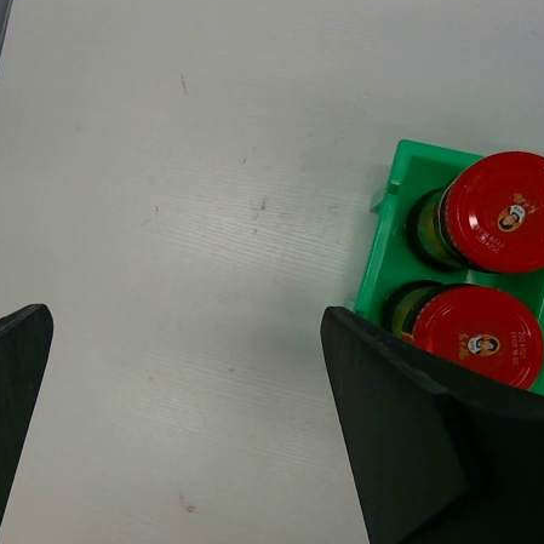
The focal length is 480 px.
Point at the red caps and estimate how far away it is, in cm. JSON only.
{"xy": [499, 255], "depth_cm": 25.0}
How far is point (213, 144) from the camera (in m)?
0.42
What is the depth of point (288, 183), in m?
0.41
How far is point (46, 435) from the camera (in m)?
0.45
